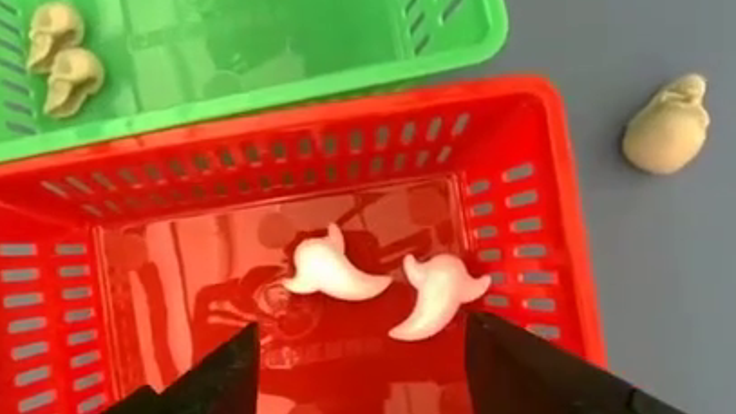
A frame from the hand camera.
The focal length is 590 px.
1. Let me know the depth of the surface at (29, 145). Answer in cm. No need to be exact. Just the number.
14
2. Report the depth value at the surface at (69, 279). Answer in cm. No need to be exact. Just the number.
17
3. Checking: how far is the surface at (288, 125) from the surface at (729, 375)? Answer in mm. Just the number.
165
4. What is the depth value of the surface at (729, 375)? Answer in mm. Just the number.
201
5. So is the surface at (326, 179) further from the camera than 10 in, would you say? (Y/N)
N.
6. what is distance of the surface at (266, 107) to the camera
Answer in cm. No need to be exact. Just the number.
14
